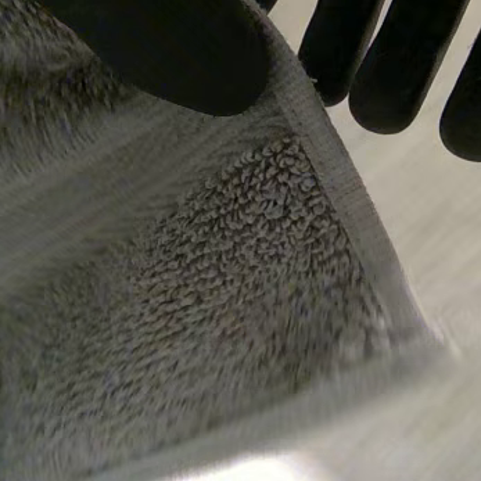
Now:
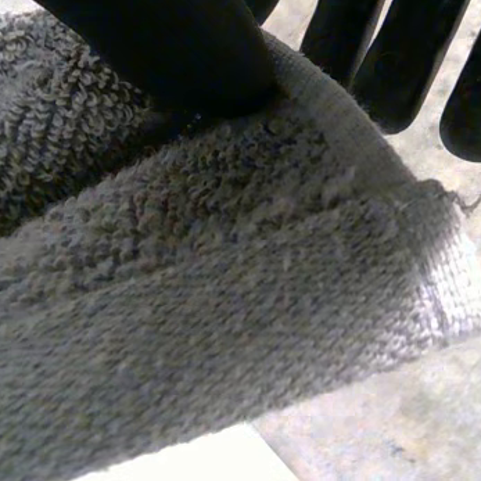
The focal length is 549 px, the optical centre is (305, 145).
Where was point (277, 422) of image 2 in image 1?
hidden
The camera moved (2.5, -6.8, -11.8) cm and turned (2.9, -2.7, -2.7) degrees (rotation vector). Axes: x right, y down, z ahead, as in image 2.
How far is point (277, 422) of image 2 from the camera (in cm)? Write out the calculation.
In image 1: hidden, so can't triangulate
Estimated depth ≈ 63.3 cm
